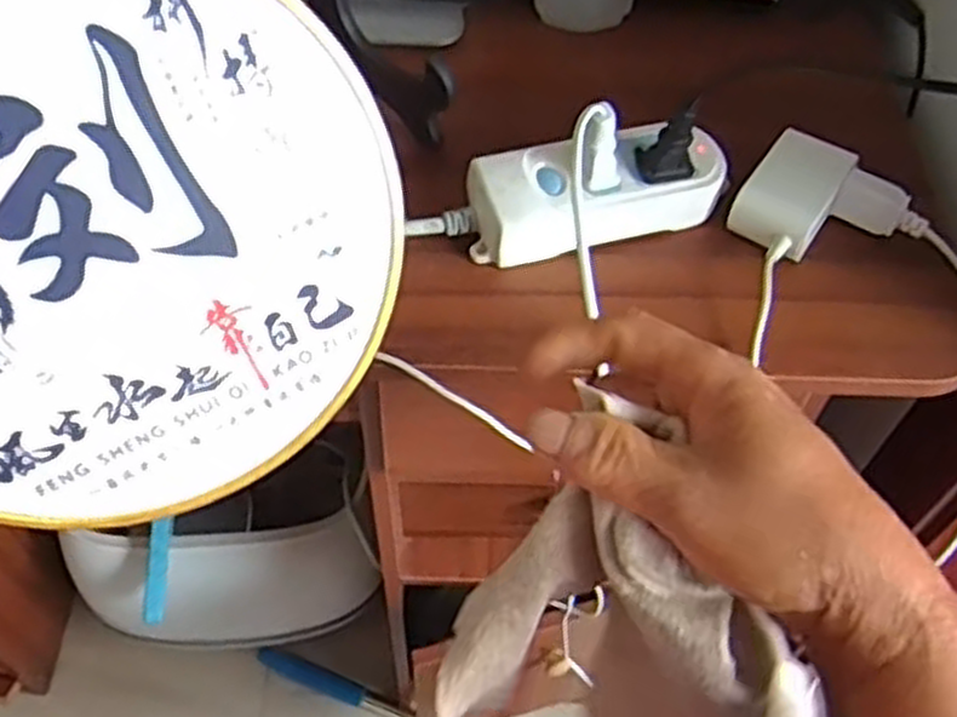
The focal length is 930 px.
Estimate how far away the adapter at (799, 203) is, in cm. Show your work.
Edge pixels: (818, 138), (758, 245)
Real size ≈ 6.2 cm
Size in the image = sqrt((818 - 758)^2 + (245 - 138)^2) = 123 px
Distance = focal length * real size / size in the image = 930 * 6.2 / 123 = 46.9 cm
